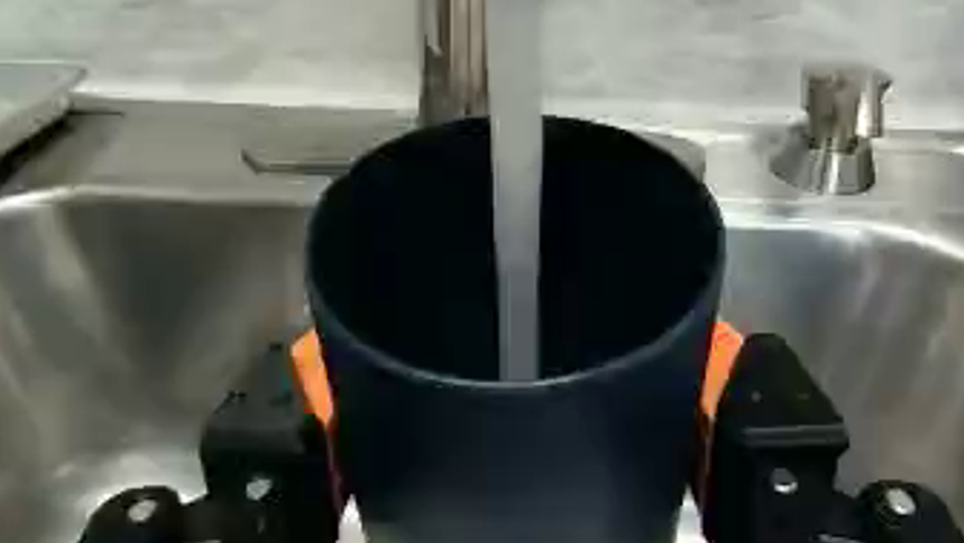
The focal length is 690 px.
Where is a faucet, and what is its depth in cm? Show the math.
Location: (821, 159)
Edge pixels: (819, 190), (842, 63)
Apparent span = √((842 - 819)² + (190 - 63)²) = 129 px
Physical span ≈ 6.5 cm
Depth = focal length · physical span / apparent span = 690 · 6.5 / 129 = 34.8 cm
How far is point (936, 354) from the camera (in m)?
0.31
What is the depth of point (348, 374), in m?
0.10
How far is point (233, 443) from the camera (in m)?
0.12
